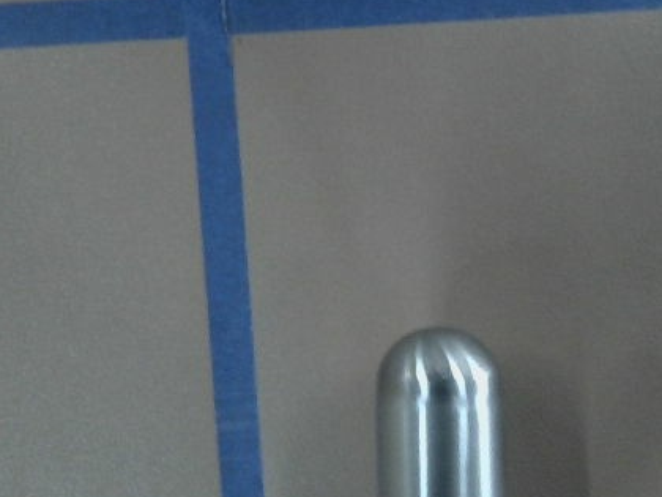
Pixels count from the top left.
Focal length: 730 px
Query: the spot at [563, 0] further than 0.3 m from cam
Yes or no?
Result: no
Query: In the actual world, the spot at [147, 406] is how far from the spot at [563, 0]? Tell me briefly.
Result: Best guess: 0.133 m.
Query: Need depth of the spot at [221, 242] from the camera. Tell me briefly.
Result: Roughly 0.170 m from the viewpoint.
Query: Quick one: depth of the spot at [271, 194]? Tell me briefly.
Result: Depth: 0.168 m.
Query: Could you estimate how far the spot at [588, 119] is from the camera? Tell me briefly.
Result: Depth: 0.161 m.
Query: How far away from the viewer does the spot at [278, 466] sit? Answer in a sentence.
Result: Its depth is about 0.173 m.
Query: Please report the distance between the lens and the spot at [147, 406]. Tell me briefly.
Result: 0.175 m, roughly.
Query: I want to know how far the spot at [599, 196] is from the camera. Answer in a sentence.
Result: It's about 0.162 m away.
